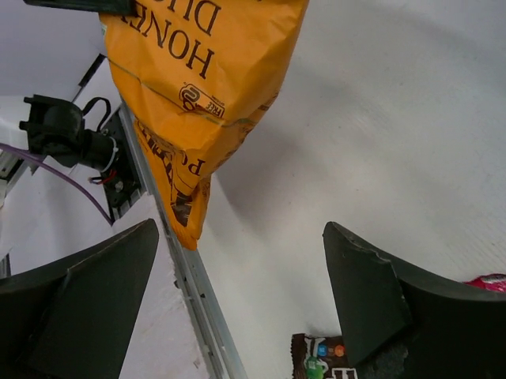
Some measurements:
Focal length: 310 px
Find the left/right offset of the dark brown candy pack at pixel (320, 358) relative to the tips of the gripper. Give it in cm.
Answer: Right by 6.1 cm
